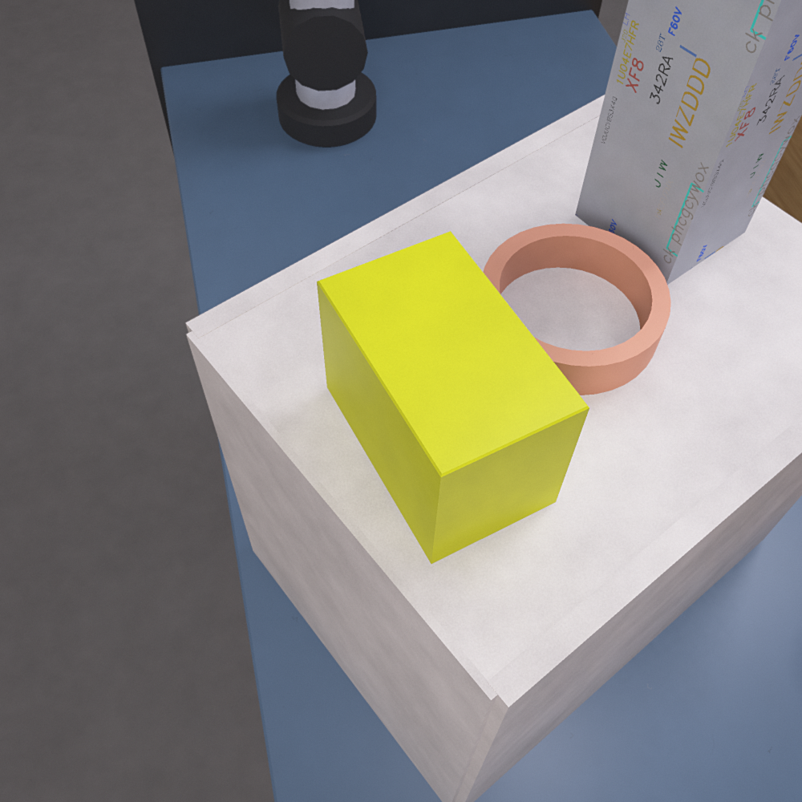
[request] Depth order question: does the box at [447, 393] come after point [663, 297] going away from the camera?
[reply] No
[request] If I'm looking through this camera, how far away is point [72, 694]? Reply in plain English.
[reply] In camera coordinates, point [72, 694] has a depth of 1305 millimetres.
[request] Is point [699, 463] in excess of 300 millimetres from the lens?
[reply] Yes
[request] Which of point [135, 763] and point [293, 702] is at the greater distance from the camera? Reply in plain English.
[reply] Given point [135, 763] and point [293, 702], the farther one from the lens is point [135, 763].
[request] Which has the lower depth value, point [176, 629] or point [209, 211]? Reply in plain English.
[reply] In the depth comparison of point [176, 629] and point [209, 211], the closer one is point [209, 211].
[request] Using depth, how far is the box at [447, 393] from point [699, 463]? Reply in plain English.
[reply] The estimated distance from point [699, 463] to the box at [447, 393] is 147 millimetres.
